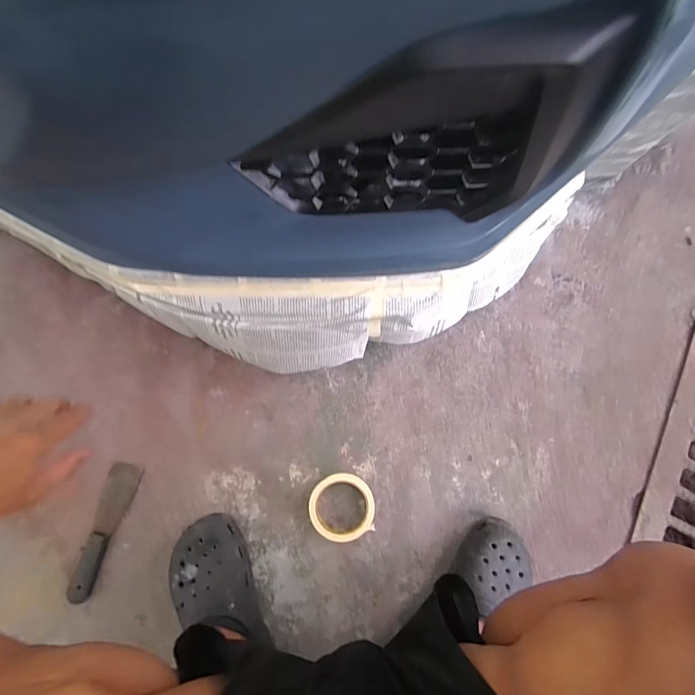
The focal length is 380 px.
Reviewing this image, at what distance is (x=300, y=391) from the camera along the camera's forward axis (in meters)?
0.64

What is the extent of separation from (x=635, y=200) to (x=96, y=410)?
3.489ft

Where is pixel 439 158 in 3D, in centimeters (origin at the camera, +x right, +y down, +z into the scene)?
(9.3, -19.1, 38.6)

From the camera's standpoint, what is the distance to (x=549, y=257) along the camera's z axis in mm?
711

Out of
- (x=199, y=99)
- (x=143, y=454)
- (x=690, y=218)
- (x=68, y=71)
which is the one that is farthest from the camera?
(x=690, y=218)

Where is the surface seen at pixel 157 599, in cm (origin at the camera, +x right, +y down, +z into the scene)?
(-28.8, 38.2, 57.8)

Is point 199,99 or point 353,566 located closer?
point 199,99

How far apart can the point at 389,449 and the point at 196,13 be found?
0.57m

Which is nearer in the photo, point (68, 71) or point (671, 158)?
point (68, 71)

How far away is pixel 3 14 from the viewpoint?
0.17 metres

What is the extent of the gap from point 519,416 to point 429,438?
0.523 feet

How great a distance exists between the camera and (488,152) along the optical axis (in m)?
0.37

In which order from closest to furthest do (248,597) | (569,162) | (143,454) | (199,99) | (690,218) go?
1. (199,99)
2. (569,162)
3. (248,597)
4. (143,454)
5. (690,218)

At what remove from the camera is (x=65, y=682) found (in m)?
0.25

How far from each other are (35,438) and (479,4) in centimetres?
46.9

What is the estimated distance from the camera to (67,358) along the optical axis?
25.81 inches

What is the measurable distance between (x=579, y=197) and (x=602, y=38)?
617 mm

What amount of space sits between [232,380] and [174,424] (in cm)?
11.9

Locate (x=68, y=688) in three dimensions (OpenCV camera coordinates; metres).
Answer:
(-0.178, 0.219, 0.244)

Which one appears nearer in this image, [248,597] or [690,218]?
[248,597]

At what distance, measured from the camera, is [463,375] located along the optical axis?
655 mm

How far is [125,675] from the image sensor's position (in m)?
0.29

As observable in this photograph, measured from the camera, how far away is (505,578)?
1.792ft
